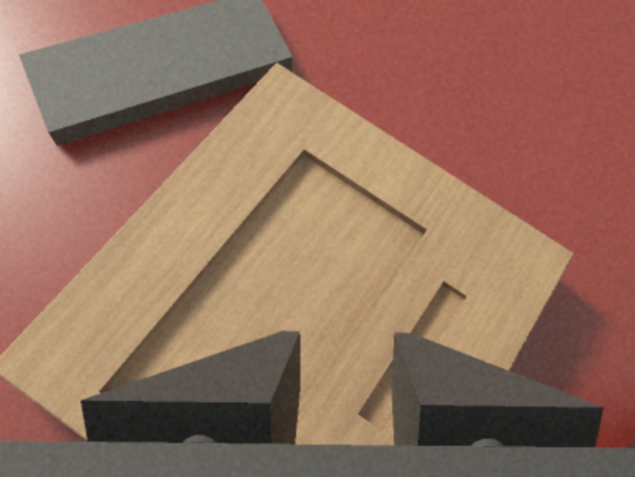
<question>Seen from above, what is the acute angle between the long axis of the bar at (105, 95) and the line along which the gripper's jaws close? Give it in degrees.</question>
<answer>27</answer>
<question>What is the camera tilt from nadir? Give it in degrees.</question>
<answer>23</answer>
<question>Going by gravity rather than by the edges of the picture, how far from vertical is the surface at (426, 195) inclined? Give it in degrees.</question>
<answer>90</answer>
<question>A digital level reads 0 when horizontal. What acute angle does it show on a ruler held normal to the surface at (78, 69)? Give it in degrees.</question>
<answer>90</answer>
